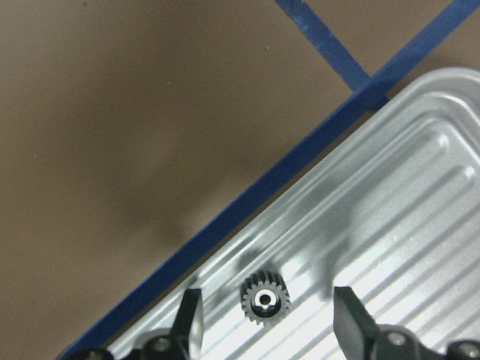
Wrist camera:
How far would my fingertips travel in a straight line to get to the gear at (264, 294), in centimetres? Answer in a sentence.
The gap between the jaw tips and the gear at (264, 294) is about 1.1 cm.
